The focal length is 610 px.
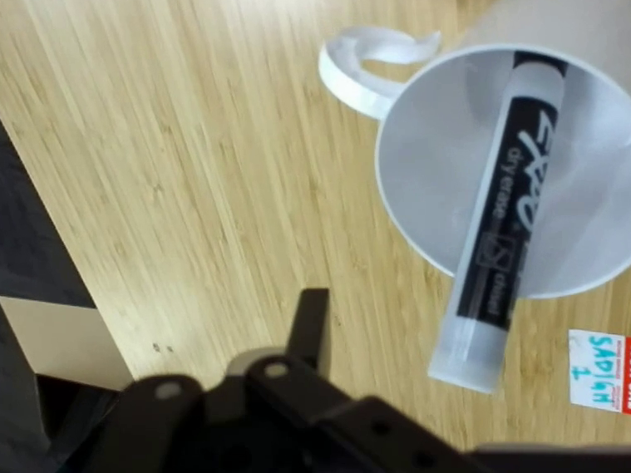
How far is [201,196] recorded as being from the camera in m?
0.330

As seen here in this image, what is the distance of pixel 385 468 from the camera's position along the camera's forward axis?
0.270 feet

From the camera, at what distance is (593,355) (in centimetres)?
27.2

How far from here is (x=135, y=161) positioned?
33.9 cm

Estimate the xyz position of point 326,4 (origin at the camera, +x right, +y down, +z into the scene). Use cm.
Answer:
(0.4, -8.8, 23.2)

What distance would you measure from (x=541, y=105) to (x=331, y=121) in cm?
11.7

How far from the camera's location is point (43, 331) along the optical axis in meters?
1.432

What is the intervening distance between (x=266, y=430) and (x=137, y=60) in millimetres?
227

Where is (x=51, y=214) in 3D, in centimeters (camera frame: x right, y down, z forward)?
(-16.6, -1.4, 41.1)

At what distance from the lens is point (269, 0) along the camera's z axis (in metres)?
0.242

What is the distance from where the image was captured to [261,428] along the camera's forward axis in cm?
11.4

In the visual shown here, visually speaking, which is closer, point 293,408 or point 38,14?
point 293,408

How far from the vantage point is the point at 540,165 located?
0.518ft

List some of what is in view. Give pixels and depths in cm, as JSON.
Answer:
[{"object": "Expo dry erase marker", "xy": [505, 214], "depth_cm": 15.5}, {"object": "table", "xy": [227, 184], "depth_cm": 31.5}, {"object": "Nor-Cal sticker", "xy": [612, 371], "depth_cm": 27.2}, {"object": "white mug", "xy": [609, 184], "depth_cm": 16.9}]

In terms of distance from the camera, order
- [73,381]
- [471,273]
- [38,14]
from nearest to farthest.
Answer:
1. [471,273]
2. [38,14]
3. [73,381]

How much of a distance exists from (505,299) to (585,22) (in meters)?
0.072

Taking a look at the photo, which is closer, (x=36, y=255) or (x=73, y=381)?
(x=73, y=381)

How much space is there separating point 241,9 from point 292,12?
0.023m
